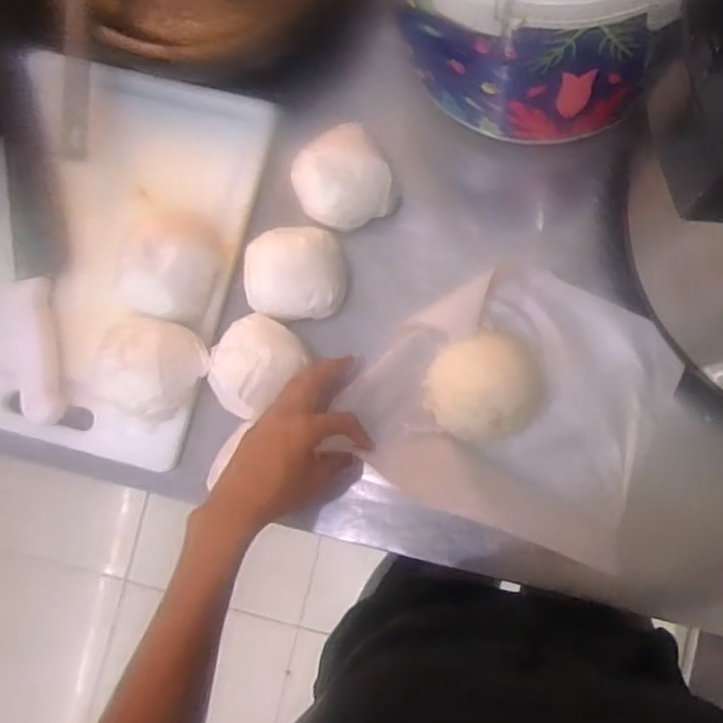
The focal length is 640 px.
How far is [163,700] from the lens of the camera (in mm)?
404

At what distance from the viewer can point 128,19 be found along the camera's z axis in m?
0.578

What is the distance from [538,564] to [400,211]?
338 mm

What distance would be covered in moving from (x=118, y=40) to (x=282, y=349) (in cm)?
28.9

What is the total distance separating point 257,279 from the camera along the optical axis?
56.6 cm

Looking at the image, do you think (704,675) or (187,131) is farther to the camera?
(704,675)

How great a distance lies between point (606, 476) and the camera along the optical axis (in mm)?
528

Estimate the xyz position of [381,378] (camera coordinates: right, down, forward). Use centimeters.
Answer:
(2.1, 1.6, 56.9)

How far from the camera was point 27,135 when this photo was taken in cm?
63.0

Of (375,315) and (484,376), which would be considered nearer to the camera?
(484,376)

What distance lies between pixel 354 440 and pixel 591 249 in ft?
0.927

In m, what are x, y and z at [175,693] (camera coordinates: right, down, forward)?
(-0.113, 0.207, 0.411)

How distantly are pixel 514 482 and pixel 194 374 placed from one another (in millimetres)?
288

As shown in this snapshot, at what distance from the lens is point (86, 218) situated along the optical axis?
626mm

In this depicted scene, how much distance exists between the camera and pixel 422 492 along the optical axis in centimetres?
54.3

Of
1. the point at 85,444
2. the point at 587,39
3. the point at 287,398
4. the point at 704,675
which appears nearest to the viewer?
the point at 587,39

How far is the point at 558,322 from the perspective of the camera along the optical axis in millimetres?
549

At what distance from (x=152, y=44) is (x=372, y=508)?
0.432 meters

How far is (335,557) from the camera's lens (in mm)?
1361

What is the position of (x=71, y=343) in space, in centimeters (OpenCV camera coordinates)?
(-25.5, -1.5, 61.2)

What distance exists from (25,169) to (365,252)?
1.046 ft

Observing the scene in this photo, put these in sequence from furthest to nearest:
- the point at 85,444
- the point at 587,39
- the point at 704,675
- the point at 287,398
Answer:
the point at 704,675, the point at 85,444, the point at 287,398, the point at 587,39

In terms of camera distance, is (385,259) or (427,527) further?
(385,259)
